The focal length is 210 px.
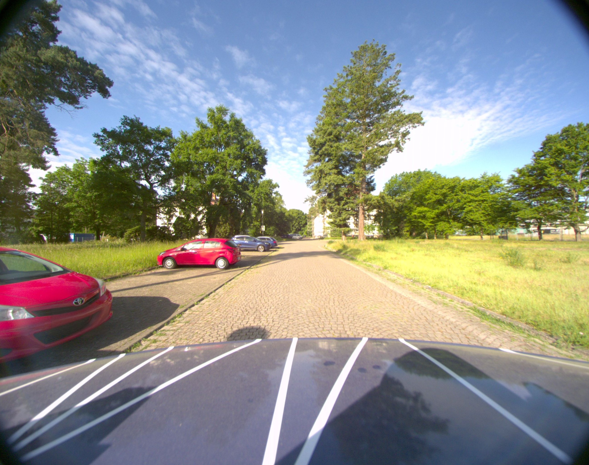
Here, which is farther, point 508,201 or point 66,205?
point 66,205

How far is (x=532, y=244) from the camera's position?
2024 cm

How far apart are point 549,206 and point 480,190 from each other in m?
8.18

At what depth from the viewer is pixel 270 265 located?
1148cm

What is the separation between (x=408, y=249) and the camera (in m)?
16.7

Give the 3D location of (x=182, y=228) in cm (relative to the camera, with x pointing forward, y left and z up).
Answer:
(5414, 2957, 166)

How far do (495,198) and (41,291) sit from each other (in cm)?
3895

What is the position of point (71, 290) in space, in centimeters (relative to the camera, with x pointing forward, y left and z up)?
(334, 362, -90)

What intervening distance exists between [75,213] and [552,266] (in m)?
58.9

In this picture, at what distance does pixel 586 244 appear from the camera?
17.6 metres

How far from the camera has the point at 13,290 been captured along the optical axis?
2937mm

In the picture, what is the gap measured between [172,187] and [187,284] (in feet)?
111

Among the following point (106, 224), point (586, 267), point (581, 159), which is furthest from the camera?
point (106, 224)

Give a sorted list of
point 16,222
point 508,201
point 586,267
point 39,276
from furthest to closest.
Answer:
1. point 16,222
2. point 508,201
3. point 586,267
4. point 39,276

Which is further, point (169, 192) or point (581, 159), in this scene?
point (169, 192)

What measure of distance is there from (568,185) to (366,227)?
18979 mm

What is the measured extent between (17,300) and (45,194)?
2096 inches

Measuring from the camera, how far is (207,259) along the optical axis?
970cm

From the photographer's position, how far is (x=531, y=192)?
881 inches

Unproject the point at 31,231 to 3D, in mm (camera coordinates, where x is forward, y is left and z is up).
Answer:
(33814, 43270, 471)

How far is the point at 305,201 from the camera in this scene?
3685cm

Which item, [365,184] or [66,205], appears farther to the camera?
[66,205]

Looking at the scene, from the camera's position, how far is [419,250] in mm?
15545
